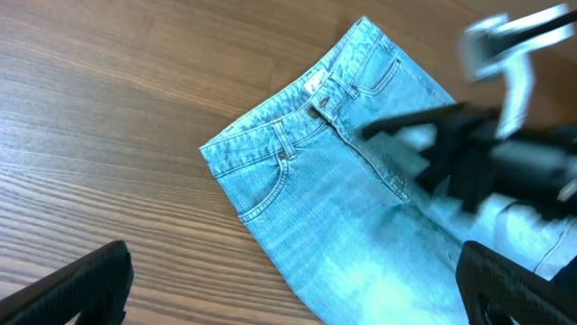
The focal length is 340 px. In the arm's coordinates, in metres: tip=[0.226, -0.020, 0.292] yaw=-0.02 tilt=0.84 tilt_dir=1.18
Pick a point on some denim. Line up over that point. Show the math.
Denim: pixel (360, 236)
Where the gripper would land: (189, 248)
Error right in the image ≈ 0.218 m
Error up in the image ≈ 0.016 m
Image right, in the arm's axes = (cos(yaw), sin(yaw)) = (cos(-0.02), sin(-0.02)) = (1.000, -0.020)
Image up, in the arm's axes = (-sin(yaw), cos(yaw)) = (0.020, 1.000)
Move = error right * image right + error up * image up = 0.218 * (1.000, -0.020) + 0.016 * (0.020, 1.000) = (0.218, 0.012) m
New position = tip + move = (0.226, -0.020) + (0.218, 0.012) = (0.444, -0.008) m
Distance to move = sqrt(0.218^2 + 0.012^2) = 0.218 m
Already lined up (within 0.02 m)? 0.218 >= 0.02, so no
